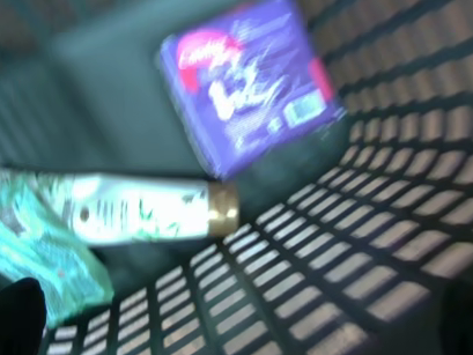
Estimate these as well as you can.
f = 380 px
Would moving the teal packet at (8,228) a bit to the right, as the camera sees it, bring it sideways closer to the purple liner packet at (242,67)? yes
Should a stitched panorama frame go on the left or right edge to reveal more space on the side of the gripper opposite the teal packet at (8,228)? right
